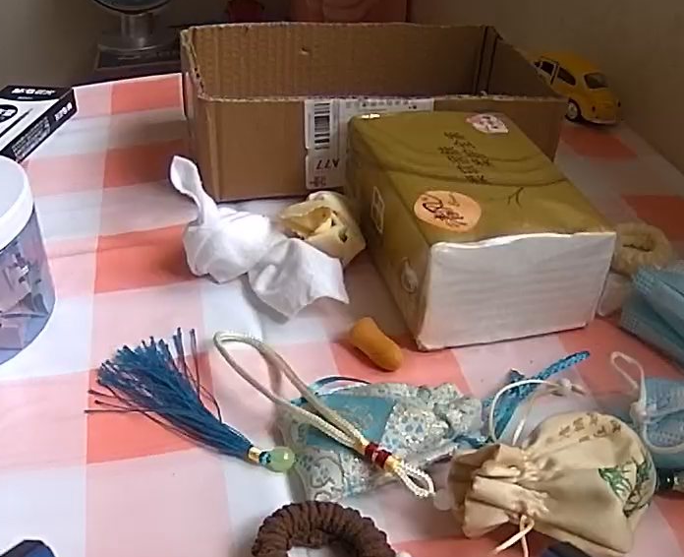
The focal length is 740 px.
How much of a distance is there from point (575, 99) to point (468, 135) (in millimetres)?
228

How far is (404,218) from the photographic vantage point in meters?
0.33

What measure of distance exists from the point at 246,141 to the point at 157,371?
15.3 centimetres

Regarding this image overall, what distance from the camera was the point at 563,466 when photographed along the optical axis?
245 mm

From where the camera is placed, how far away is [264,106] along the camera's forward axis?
0.40 metres

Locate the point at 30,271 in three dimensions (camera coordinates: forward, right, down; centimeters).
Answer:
(32.6, -14.7, -0.6)

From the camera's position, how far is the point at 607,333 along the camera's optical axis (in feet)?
1.17

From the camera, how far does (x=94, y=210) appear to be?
43.1 centimetres

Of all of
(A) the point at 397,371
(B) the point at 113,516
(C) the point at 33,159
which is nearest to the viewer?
(B) the point at 113,516

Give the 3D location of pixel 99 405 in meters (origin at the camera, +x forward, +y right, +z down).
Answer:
(0.302, -0.105, 0.054)

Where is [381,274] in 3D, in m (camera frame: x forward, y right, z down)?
(0.375, 0.020, -0.002)

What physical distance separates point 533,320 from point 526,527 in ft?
0.42

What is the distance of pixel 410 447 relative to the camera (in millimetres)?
267

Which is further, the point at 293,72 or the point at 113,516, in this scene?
the point at 293,72

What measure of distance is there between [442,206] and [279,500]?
148 mm

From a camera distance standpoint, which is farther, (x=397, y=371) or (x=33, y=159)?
(x=33, y=159)

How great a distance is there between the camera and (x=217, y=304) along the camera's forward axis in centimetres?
35.8

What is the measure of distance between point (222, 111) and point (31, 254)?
0.432 ft

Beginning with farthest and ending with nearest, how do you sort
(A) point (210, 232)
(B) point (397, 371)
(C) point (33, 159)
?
(C) point (33, 159)
(A) point (210, 232)
(B) point (397, 371)

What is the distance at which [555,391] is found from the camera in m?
0.32

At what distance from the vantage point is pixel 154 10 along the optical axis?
1.19 metres

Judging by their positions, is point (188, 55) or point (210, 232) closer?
point (210, 232)

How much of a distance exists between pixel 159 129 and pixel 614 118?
1.188 ft
